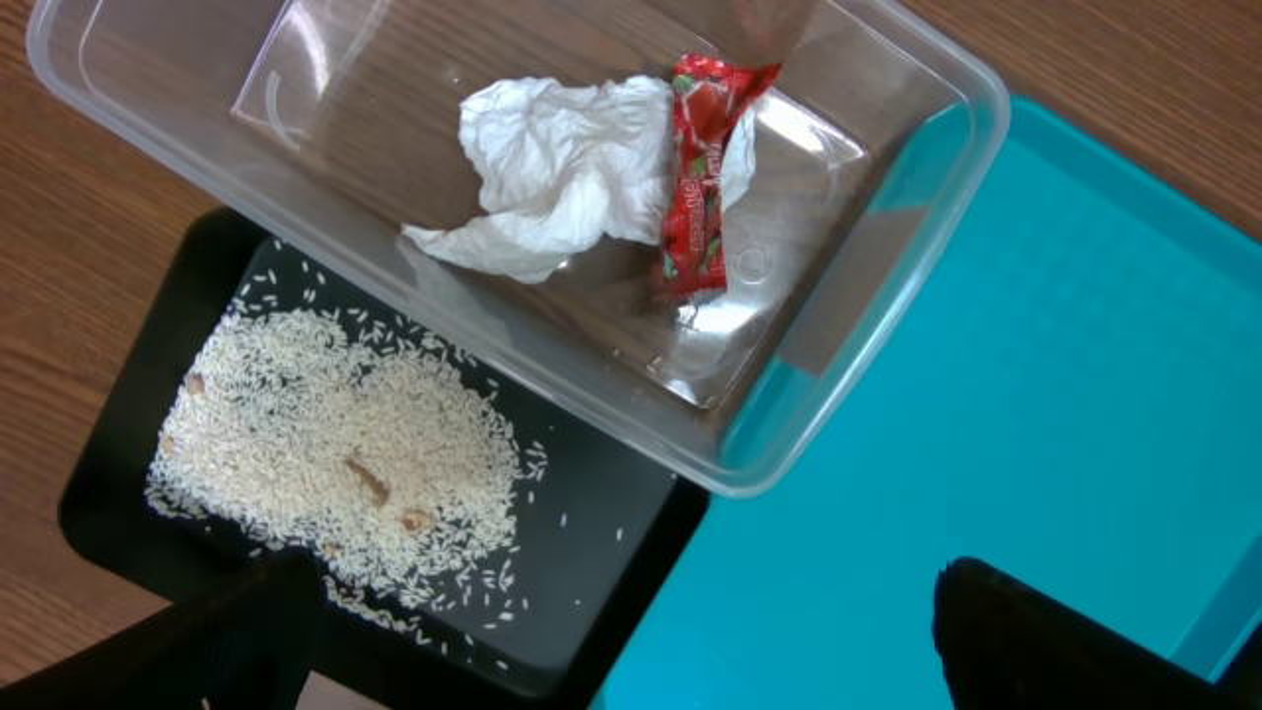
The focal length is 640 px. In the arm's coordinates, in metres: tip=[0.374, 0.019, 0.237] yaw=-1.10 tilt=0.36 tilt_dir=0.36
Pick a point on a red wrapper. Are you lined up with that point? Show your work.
Red wrapper: at (720, 87)
Where the gripper would land: (615, 404)
Error right in the image ≈ 0.050 m
Error up in the image ≈ 0.140 m
Image right, in the arm's axes = (cos(yaw), sin(yaw)) = (cos(-1.10), sin(-1.10)) = (0.454, -0.891)
Image up, in the arm's axes = (-sin(yaw), cos(yaw)) = (0.891, 0.454)
Move = error right × image right + error up × image up = 0.050 × (0.454, -0.891) + 0.140 × (0.891, 0.454) = (0.147, 0.019) m
Target = tip + move = (0.374, 0.019) + (0.147, 0.019) = (0.521, 0.038) m
Distance to move = √(0.147² + 0.019²) = 0.148 m
Lined up (within 0.02 m)? 0.148 ≥ 0.02, so no
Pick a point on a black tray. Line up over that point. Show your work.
Black tray: at (606, 486)
Where the gripper would land: (615, 404)
Error right in the image ≈ -0.004 m
Error up in the image ≈ -0.060 m
Image right, in the arm's axes = (cos(yaw), sin(yaw)) = (cos(-1.10), sin(-1.10)) = (0.454, -0.891)
Image up, in the arm's axes = (-sin(yaw), cos(yaw)) = (0.891, 0.454)
Move = error right × image right + error up × image up = -0.004 × (0.454, -0.891) + (-0.060) × (0.891, 0.454) = (-0.055, -0.024) m
Target = tip + move = (0.374, 0.019) + (-0.055, -0.024) = (0.319, -0.005) m
Distance to move = √((-0.055)² + (-0.024)²) = 0.060 m
Already lined up (within 0.02 m)? 0.060 ≥ 0.02, so no
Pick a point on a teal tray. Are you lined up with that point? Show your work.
Teal tray: at (1036, 444)
Where the gripper would land: (615, 404)
Error right in the image ≈ 0.229 m
Error up in the image ≈ -0.037 m
Image right, in the arm's axes = (cos(yaw), sin(yaw)) = (cos(-1.10), sin(-1.10)) = (0.454, -0.891)
Image up, in the arm's axes = (-sin(yaw), cos(yaw)) = (0.891, 0.454)
Move = error right × image right + error up × image up = 0.229 × (0.454, -0.891) + (-0.037) × (0.891, 0.454) = (0.071, -0.221) m
Target = tip + move = (0.374, 0.019) + (0.071, -0.221) = (0.445, -0.202) m
Distance to move = √(0.071² + (-0.221)²) = 0.232 m
Lined up (within 0.02 m)? 0.232 ≥ 0.02, so no
